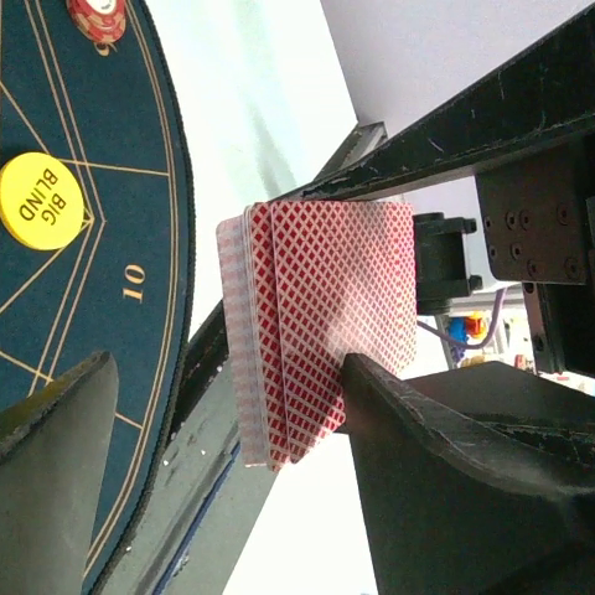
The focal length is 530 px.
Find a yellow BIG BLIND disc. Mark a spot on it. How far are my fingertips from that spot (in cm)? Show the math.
Where the fingertips would meet: at (225, 362), depth ≈ 14.9 cm
Yellow BIG BLIND disc: at (39, 198), depth ≈ 27.3 cm
Forward = object depth - fingertip depth = 27.3 - 14.9 = 12.4 cm
Right of the fingertips ≈ -9.8 cm
Down from the fingertips ≈ -6.9 cm
Straight-line distance = sqrt(forward^2 + right^2 + down^2) = sqrt(12.4^2 + (-9.8)^2 + (-6.9)^2) = 17.2 cm
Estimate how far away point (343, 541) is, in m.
0.54
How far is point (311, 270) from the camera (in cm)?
13.5
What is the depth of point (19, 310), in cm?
26.5
